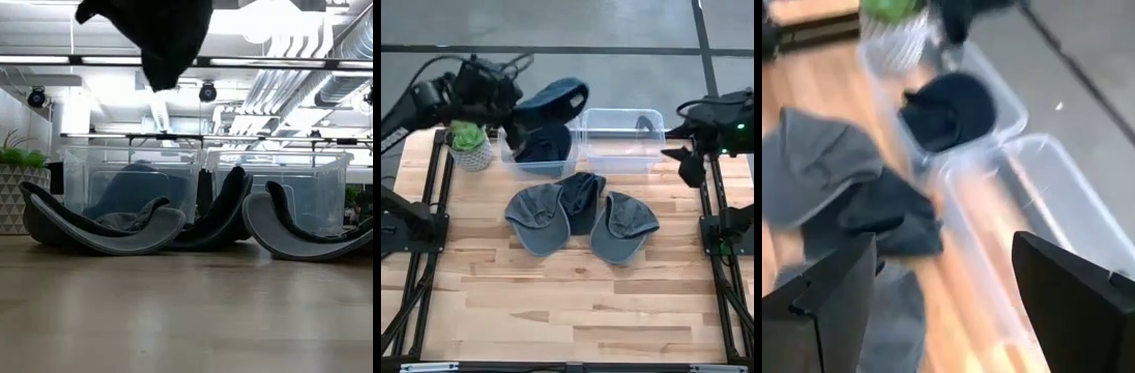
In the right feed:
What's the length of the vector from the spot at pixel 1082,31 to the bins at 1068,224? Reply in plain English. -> A straight line from the spot at pixel 1082,31 to the bins at 1068,224 would be 220.9 centimetres long.
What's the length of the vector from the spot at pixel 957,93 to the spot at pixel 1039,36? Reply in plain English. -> A straight line from the spot at pixel 957,93 to the spot at pixel 1039,36 would be 194.5 centimetres long.
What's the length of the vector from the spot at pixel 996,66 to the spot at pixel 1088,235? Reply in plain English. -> A straight line from the spot at pixel 996,66 to the spot at pixel 1088,235 would be 171.4 centimetres long.
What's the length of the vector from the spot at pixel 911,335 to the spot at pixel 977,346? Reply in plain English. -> A straight line from the spot at pixel 911,335 to the spot at pixel 977,346 would be 10.1 centimetres long.
